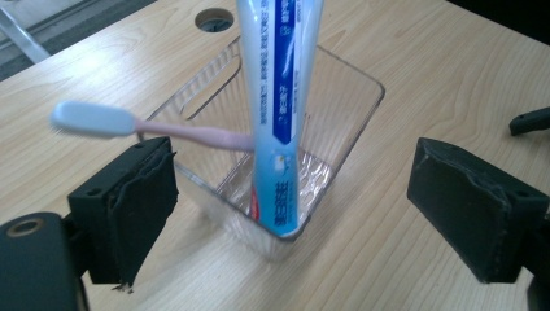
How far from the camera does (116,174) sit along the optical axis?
7.3 cm

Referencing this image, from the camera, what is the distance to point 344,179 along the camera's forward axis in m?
0.251

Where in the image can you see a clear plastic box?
(350, 123)

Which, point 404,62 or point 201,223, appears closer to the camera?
point 201,223

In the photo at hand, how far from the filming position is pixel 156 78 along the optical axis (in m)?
0.303

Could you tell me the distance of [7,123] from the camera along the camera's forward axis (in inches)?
10.59

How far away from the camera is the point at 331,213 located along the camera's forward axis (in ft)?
0.773

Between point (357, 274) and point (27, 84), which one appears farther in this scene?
point (27, 84)

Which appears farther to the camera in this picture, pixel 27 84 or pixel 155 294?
pixel 27 84

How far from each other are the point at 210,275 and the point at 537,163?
0.313 m

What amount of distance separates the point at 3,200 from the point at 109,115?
0.669 ft

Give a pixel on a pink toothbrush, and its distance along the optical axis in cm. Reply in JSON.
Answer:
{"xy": [156, 127], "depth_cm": 13.5}

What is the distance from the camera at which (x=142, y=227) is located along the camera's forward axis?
0.252ft

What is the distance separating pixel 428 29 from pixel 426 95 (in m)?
0.117

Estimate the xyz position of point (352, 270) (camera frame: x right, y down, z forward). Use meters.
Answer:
(0.059, 0.088, 0.214)

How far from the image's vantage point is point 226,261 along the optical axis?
215 millimetres

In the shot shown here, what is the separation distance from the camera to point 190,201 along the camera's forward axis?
0.237m

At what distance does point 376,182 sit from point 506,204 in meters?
0.191

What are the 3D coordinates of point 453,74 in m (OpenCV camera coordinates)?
(0.204, -0.093, 0.320)
